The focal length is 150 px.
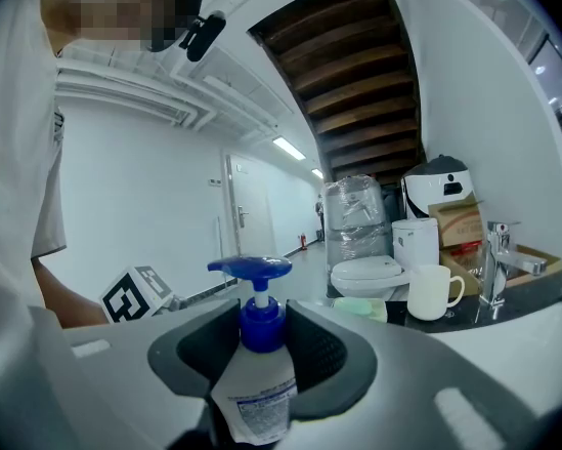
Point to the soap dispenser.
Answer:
[254, 402]

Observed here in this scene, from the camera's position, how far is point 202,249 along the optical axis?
1681mm

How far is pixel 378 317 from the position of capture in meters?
0.261

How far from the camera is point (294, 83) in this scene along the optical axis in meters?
1.224

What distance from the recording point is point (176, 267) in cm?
139.3

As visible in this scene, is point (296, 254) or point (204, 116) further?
point (296, 254)

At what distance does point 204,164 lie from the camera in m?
1.826

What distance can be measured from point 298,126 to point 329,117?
1.053m

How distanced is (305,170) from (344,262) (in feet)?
14.088

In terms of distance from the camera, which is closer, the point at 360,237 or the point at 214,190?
the point at 360,237

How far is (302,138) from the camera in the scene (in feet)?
9.439

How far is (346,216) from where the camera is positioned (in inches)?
48.48

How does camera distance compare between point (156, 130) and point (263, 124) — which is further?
point (263, 124)

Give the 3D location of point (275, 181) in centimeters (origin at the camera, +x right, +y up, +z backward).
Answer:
(-10.4, 92.7, -326.6)

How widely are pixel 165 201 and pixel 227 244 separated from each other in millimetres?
963

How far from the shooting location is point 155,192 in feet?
4.193

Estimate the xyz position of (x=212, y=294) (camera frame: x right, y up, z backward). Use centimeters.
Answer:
(-83.2, -86.3, -169.9)

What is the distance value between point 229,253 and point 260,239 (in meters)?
0.671
